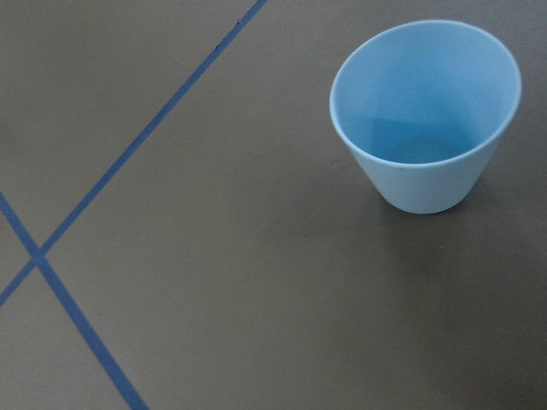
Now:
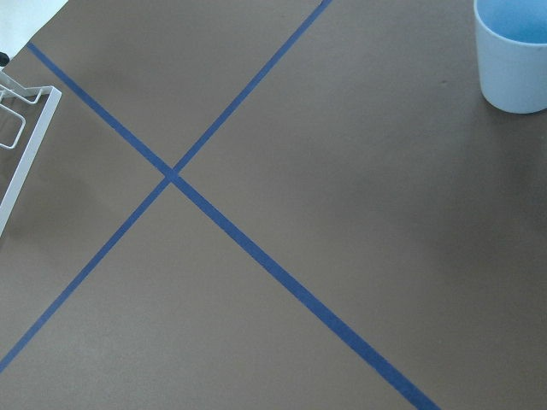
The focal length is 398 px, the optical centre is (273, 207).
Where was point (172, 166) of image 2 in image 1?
[39, 246]
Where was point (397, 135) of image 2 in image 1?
[280, 228]
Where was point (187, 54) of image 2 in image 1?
[74, 103]
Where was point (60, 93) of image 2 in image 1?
out of view
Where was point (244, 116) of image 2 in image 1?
[120, 187]
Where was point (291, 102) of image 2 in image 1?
[172, 174]
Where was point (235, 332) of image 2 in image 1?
out of view
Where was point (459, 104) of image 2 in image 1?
[352, 193]
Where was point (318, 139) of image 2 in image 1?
[194, 225]
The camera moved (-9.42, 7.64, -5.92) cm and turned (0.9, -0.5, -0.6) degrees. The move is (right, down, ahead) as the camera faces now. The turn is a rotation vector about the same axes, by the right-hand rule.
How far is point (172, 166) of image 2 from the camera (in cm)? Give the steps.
Same point in image 1: (39, 246)
Lens distortion: small
With the camera's turn undone = (39, 246) rotated by (-0.9, 0.5, 0.6) degrees = (43, 250)
Disparity in x = 43 - 172 = -129 px
Pixels from centre = 43 - 273 = -230 px
Depth = (focal length * move right - pixels from centre * move ahead) / disparity = (398 * (-9.42) - (-230) * (-5.92)) / (-129) = (-3749.16 - 1361.6) / (-129) = -5110.76 / (-129) = 39.6 cm
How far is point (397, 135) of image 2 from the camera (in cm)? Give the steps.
Same point in image 1: (280, 228)
Lens distortion: small
With the camera's turn undone = (280, 228) rotated by (-0.9, 0.5, 0.6) degrees = (283, 234)
Disparity in x = 283 - 397 = -114 px
Pixels from centre = 283 - 273 = 10 px
Depth = (focal length * move right - pixels from centre * move ahead) / disparity = (398 * (-9.42) - 10 * (-5.92)) / (-114) = (-3749.16 - (-59.2)) / (-114) = -3689.96 / (-114) = 32.4 cm
